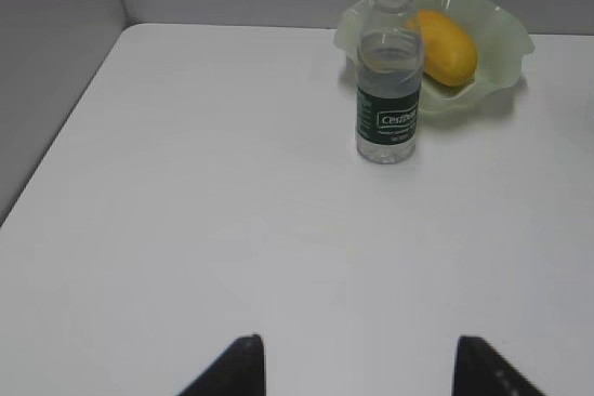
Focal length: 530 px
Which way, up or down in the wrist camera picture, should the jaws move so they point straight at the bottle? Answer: up
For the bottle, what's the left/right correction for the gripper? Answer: right 1.3 inches
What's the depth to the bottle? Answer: about 17.3 inches
